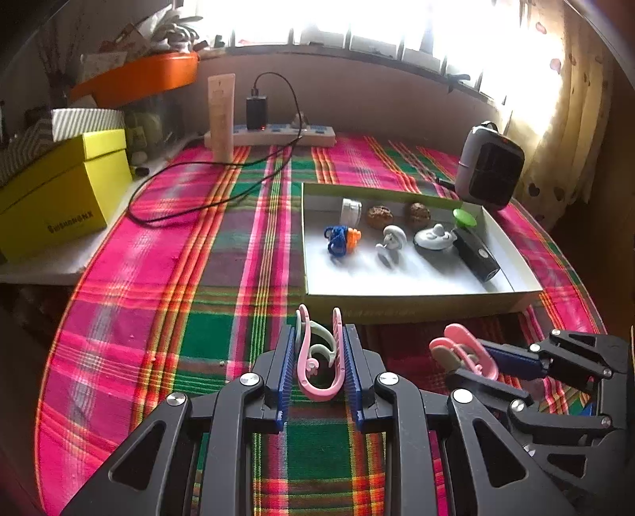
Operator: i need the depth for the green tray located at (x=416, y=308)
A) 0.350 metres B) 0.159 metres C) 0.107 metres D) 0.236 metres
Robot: B) 0.159 metres
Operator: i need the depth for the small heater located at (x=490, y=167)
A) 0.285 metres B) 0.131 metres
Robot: A) 0.285 metres
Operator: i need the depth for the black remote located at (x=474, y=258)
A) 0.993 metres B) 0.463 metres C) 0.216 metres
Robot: C) 0.216 metres
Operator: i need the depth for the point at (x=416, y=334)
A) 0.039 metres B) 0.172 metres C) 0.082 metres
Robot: B) 0.172 metres
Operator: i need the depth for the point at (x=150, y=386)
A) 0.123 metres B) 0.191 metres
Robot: A) 0.123 metres
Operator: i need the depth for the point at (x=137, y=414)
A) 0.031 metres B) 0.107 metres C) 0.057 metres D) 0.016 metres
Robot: B) 0.107 metres
